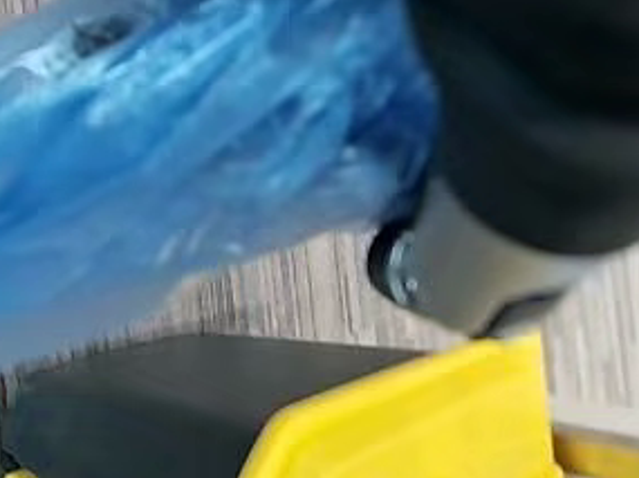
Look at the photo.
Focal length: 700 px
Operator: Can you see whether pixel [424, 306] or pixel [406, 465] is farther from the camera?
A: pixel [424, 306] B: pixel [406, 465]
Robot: B
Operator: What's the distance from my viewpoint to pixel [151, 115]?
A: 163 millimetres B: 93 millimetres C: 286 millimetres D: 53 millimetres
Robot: B
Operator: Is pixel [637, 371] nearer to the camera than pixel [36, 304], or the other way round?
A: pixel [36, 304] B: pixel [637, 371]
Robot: A
